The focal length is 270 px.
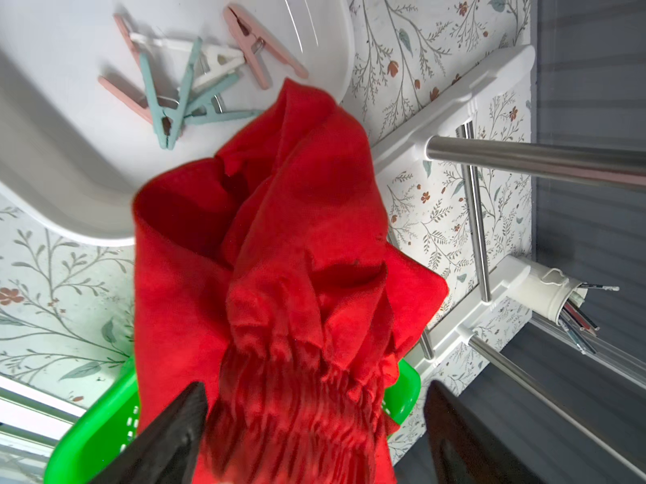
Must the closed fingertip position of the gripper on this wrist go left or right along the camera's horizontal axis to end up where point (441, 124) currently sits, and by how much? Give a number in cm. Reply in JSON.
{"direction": "right", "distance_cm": 13.4}

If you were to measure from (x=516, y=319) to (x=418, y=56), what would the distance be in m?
0.70

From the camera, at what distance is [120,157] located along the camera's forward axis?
211mm

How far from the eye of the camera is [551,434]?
64.3 centimetres

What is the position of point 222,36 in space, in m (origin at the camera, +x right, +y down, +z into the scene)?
(-0.081, -0.155, 0.215)

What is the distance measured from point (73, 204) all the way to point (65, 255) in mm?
65

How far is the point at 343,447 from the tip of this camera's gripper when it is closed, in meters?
0.03

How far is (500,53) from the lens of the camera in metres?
0.35

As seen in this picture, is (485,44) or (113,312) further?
(485,44)

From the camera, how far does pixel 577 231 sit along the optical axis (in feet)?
1.85

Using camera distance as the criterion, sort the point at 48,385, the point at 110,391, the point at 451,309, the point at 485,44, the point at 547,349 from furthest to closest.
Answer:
the point at 547,349
the point at 451,309
the point at 485,44
the point at 48,385
the point at 110,391

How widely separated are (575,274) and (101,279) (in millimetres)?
868

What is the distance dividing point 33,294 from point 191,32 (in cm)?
23.6

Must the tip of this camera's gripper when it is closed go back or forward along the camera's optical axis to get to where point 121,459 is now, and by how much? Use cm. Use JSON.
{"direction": "back", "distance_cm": 3.4}

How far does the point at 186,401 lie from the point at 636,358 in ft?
3.17

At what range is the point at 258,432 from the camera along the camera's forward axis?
0.291ft

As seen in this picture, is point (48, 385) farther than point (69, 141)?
Yes

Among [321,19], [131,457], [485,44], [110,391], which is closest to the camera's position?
[131,457]

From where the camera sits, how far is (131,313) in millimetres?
259

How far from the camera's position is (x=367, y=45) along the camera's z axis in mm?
280

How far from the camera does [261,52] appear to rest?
23.2 centimetres

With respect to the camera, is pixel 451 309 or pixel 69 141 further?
pixel 451 309

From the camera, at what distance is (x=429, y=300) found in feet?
0.69

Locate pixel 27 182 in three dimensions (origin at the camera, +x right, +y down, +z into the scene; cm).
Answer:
(-17.7, -3.3, 15.6)

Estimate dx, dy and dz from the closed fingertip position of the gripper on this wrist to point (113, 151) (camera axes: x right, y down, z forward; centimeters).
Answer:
(-16.2, -11.7, 11.3)

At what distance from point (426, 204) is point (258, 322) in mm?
361

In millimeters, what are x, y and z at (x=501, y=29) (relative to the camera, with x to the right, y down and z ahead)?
(229, -256, 356)
